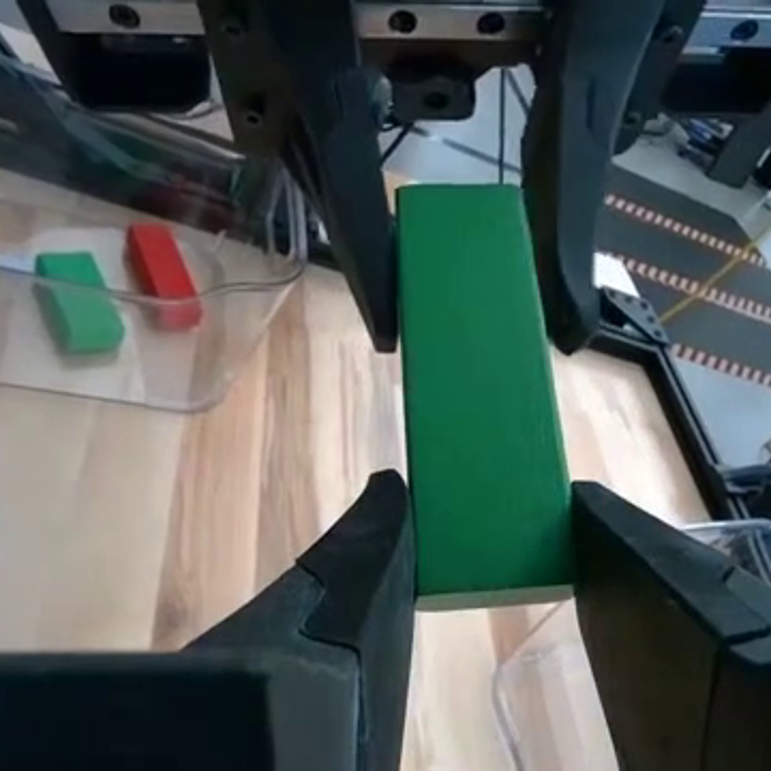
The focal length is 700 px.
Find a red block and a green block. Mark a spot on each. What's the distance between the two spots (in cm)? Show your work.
Red block: at (157, 266), depth ≈ 41.9 cm
Green block: at (487, 448), depth ≈ 10.9 cm
Offset in the image plane ≈ 19.4 cm
Depth offset = 41.9 - 10.9 = 31.0 cm
Total distance = √(offset in the image plane² + depth offset²) = √(19.4² + 31.0²) = 36.6 cm
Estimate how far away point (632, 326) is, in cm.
66.0
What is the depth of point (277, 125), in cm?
15.7
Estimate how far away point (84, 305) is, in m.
0.353
